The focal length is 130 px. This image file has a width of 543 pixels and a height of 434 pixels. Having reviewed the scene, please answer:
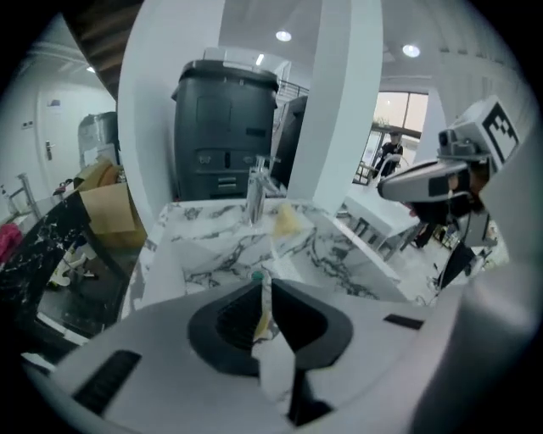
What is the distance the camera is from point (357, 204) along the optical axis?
1.758ft

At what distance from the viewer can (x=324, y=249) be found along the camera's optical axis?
1.145ft

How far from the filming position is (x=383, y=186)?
115mm

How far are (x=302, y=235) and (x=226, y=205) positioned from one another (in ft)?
0.757

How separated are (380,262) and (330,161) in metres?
0.387

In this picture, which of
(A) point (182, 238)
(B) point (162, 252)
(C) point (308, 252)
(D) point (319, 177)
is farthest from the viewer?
(D) point (319, 177)

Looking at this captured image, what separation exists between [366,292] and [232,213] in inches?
15.01

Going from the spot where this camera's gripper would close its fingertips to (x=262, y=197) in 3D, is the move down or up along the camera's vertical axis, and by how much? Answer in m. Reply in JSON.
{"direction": "up", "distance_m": 0.096}

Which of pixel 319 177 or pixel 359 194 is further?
pixel 359 194

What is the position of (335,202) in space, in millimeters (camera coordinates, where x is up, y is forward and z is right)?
(70, 578, 321)

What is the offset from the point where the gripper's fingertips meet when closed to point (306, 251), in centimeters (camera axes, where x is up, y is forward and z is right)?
(-6.4, 30.4, 11.8)

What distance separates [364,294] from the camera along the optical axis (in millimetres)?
226

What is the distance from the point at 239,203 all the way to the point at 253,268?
19.5 centimetres

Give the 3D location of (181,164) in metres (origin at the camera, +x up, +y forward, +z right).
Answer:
(0.269, 0.551, -0.450)

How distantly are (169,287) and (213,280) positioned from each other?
0.135 m

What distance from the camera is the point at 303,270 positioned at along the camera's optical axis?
0.374m

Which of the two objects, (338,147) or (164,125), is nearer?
(338,147)

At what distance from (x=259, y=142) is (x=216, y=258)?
617 millimetres

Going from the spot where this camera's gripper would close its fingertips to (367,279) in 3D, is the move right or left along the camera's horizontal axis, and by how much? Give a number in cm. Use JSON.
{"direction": "right", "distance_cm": 20.9}

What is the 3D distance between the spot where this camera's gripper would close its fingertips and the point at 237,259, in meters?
0.252

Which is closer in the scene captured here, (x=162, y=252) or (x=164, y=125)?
(x=162, y=252)

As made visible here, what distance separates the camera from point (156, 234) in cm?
19.5

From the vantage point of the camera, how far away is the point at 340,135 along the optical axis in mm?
391

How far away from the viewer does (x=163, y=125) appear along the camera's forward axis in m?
0.520

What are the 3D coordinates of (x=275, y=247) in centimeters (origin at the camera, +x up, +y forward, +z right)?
(-8.7, 35.8, 1.7)

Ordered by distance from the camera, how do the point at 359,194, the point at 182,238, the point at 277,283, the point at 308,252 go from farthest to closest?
the point at 359,194 > the point at 308,252 > the point at 182,238 > the point at 277,283

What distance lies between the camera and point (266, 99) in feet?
1.752
